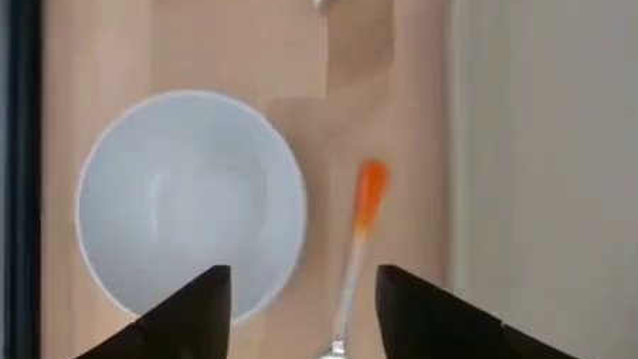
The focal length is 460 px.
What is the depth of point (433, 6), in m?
0.32
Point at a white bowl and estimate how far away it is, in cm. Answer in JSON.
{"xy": [190, 203], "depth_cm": 35.2}
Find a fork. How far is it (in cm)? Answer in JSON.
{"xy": [343, 301], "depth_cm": 32.8}
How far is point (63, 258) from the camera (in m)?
0.37
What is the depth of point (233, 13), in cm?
35.0
